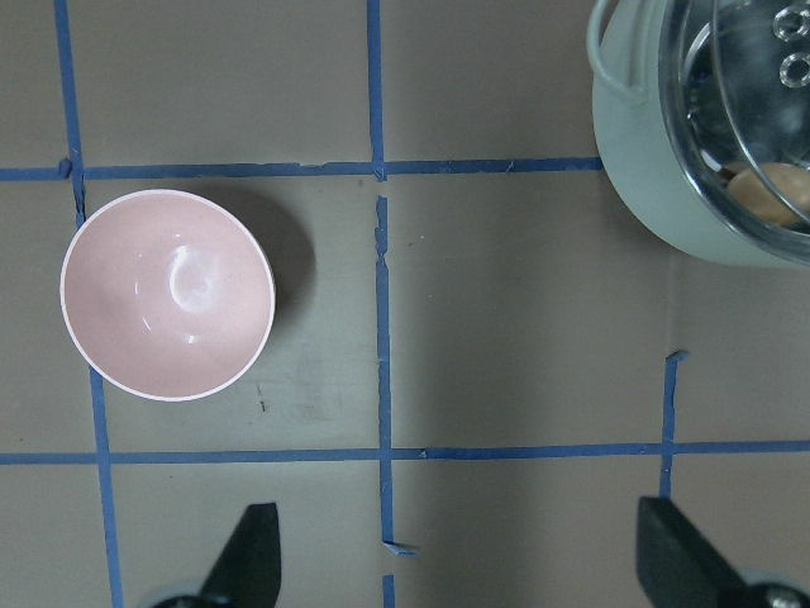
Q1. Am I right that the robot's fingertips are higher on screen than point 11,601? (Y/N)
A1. Y

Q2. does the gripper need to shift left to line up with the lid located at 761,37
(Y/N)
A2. N

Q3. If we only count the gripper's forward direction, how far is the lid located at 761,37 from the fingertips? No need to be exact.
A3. 27 centimetres

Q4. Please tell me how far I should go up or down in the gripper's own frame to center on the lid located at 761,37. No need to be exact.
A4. up 22 centimetres

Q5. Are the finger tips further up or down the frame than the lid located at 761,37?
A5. down

